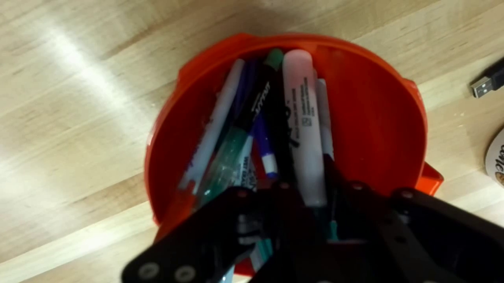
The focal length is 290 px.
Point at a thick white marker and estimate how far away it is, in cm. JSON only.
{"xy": [303, 130], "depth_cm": 15.1}
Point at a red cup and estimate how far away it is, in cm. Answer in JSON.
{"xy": [378, 118], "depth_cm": 17.1}
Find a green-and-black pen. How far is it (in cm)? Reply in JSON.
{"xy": [258, 98], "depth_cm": 17.1}
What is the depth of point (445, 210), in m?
0.109
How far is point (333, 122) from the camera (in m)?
0.202
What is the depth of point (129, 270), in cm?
7.9
